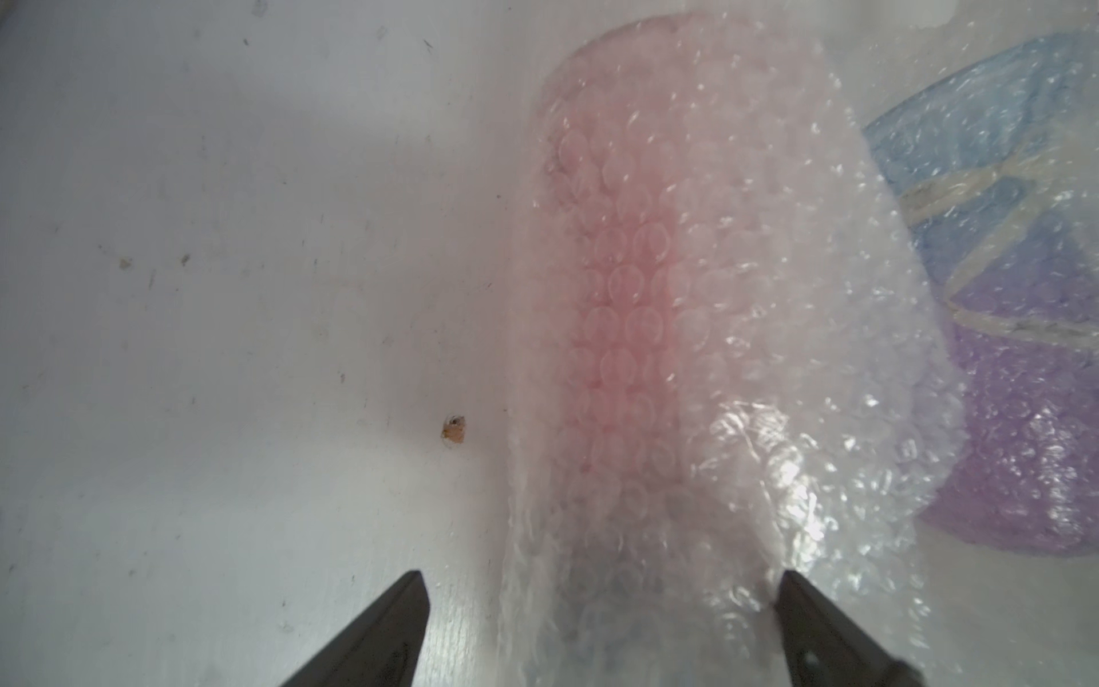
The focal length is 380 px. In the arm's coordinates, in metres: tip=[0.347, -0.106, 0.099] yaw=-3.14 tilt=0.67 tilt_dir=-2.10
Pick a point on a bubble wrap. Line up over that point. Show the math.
Bubble wrap: at (711, 180)
Going straight down, the gripper lands at: (499, 494)
Error right in the image ~ 0.026 m
Error up in the image ~ 0.088 m
Image right, in the arm's axes = (cos(yaw), sin(yaw)) = (cos(-3.14), sin(-3.14)) = (-1.000, -0.002)
Image up, in the arm's axes = (-sin(yaw), cos(yaw)) = (0.002, -1.000)
Move = error right * image right + error up * image up = 0.026 * (-1.000, -0.002) + 0.088 * (0.002, -1.000) = (-0.026, -0.088) m
Target = tip + move = (0.347, -0.106) + (-0.026, -0.088) = (0.321, -0.194) m
Length of the move = sqrt((-0.026)**2 + (-0.088)**2) = 0.092 m
Lined up already (within 0.02 m)? 0.092 >= 0.02, so no
